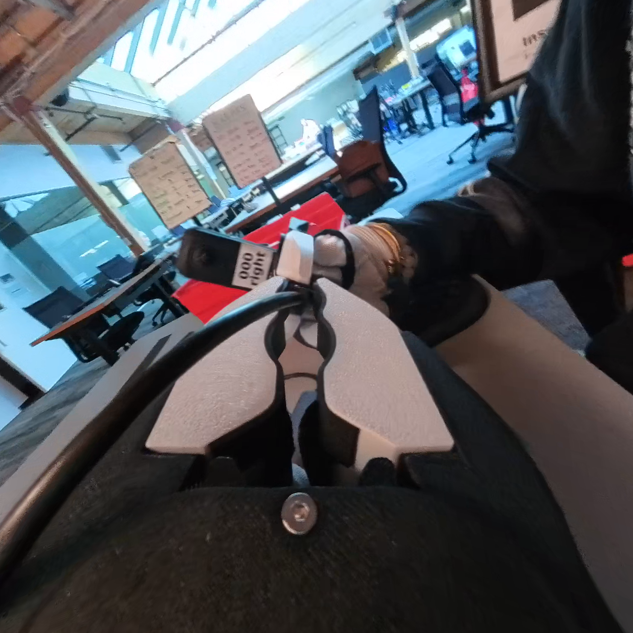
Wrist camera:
Q1. Give me the range from the camera to the spot at (242,122).
A1. roughly 1284 millimeters

Q2. Give me the range from the camera to the spot at (49,445).
A2. roughly 511 millimeters

Q3. Give me the range from the camera to the spot at (246,375).
A3. roughly 79 millimeters

